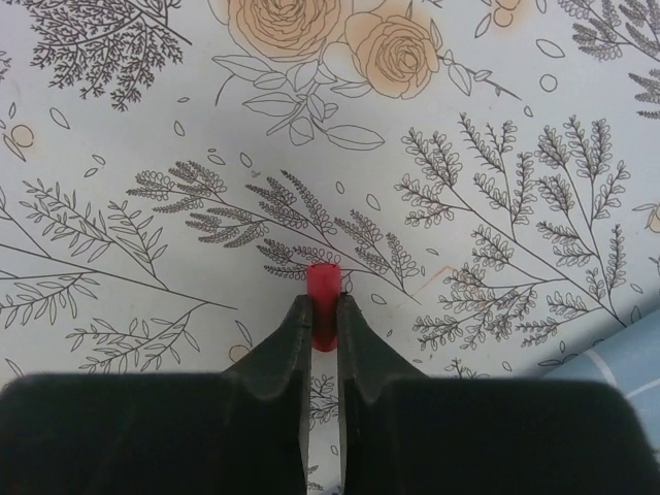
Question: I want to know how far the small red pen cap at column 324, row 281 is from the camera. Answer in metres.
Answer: 0.144 m

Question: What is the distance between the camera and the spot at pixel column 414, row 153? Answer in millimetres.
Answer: 145 mm

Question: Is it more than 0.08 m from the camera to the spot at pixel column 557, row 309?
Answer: yes

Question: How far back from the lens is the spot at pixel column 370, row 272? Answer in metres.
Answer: 0.153 m

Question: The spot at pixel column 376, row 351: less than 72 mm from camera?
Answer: no

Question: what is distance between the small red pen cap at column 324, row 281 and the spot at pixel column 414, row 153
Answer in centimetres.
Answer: 5.6 cm

